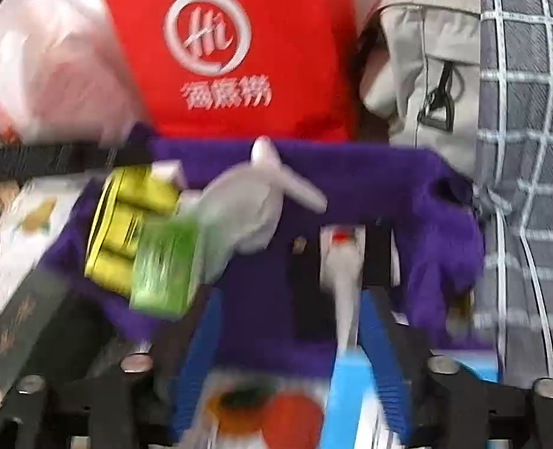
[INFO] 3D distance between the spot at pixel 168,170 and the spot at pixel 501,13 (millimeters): 307
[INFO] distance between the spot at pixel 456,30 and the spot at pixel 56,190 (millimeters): 519
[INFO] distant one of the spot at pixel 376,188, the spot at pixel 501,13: spot at pixel 376,188
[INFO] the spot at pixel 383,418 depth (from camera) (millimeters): 154
